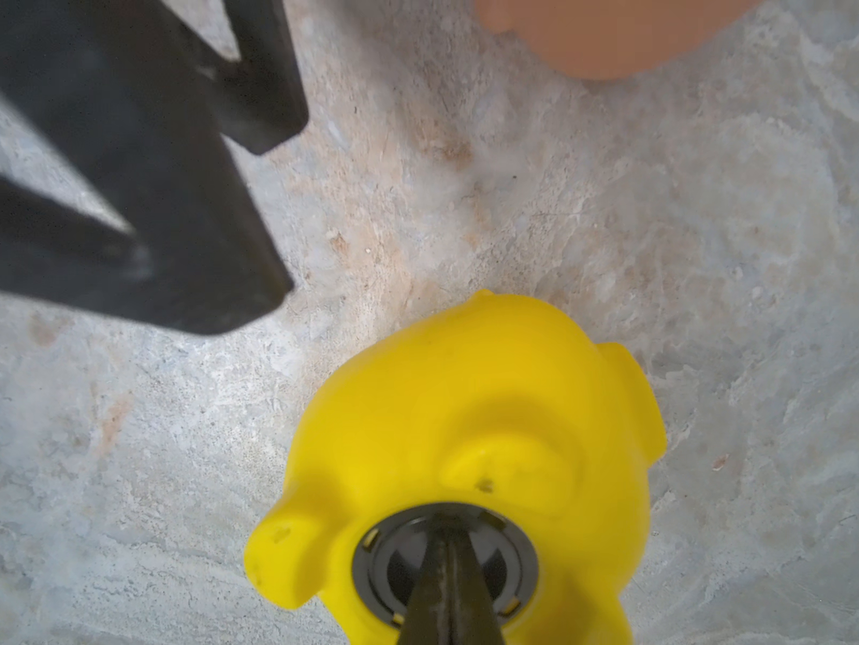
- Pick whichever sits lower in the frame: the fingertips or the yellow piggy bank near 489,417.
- the fingertips
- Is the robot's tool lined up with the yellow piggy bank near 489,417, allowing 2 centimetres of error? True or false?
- false
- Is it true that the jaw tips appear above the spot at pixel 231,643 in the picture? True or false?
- true
